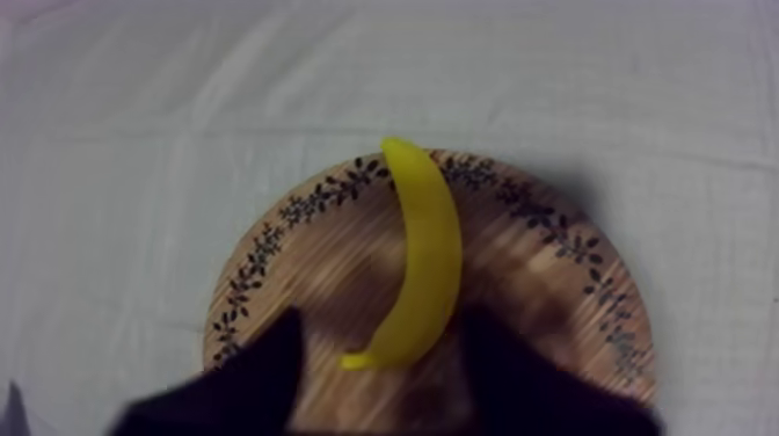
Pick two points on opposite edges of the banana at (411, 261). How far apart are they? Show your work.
Actual span ~ 12.7 cm
Endpoints: (392, 367), (431, 161)
Span in pixels = sqrt((431 - 392)**2 + (367 - 161)**2) = 210 px
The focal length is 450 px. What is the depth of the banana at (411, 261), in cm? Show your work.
Distance = focal length * actual span / span in pixels = 450 * 12.7 / 210 = 27.2 cm
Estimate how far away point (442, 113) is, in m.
0.30
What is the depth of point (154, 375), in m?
0.31
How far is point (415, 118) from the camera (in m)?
0.30
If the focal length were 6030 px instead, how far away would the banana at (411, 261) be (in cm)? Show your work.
Distance = focal length * actual span / span in pixels = 6030 * 12.7 / 210 = 364.7 cm
